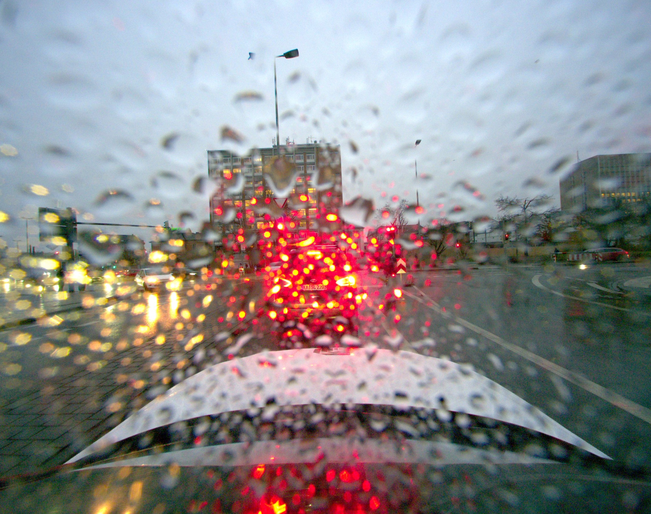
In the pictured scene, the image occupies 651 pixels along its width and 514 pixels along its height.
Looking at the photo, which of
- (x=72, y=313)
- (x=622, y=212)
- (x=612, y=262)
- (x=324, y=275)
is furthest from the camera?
(x=622, y=212)

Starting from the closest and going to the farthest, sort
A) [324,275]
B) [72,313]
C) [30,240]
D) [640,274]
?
[324,275], [72,313], [640,274], [30,240]

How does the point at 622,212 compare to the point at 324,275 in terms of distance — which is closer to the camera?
the point at 324,275

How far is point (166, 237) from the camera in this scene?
5343cm

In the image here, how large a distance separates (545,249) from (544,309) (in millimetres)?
63917

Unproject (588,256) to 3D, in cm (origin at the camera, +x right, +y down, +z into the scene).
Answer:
(2324, 6, 2193)

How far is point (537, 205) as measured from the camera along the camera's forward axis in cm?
4473

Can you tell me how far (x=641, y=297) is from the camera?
761 centimetres

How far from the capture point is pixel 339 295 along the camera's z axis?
4.83 m

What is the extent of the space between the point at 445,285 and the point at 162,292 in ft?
55.7

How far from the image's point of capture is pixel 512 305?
22.9 ft

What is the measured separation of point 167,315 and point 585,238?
76790 millimetres

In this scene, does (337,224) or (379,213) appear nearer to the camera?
(379,213)

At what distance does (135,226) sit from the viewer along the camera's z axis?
2254 centimetres

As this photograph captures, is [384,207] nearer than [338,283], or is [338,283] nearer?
[338,283]

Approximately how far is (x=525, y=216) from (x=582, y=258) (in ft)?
77.0

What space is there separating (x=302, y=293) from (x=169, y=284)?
15.3 m

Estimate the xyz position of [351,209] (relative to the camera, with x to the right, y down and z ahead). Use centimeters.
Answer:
(140, -295, 1578)

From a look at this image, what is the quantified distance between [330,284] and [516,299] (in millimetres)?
6700

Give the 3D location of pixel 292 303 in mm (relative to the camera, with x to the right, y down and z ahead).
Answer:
(-739, 925, 4806)

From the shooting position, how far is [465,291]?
9.64 metres

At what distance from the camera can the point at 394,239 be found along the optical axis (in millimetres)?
12550

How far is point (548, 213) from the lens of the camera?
4234 centimetres
